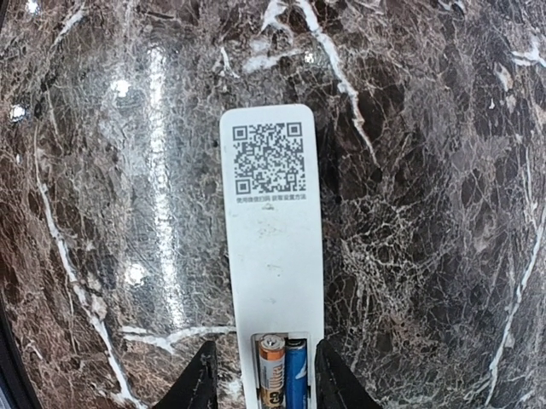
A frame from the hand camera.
Gripper frame: the batteries at (281, 374)'s up/down offset from the tool axis?
Options: down 0.8 inches | up 0.8 inches
down 0.8 inches
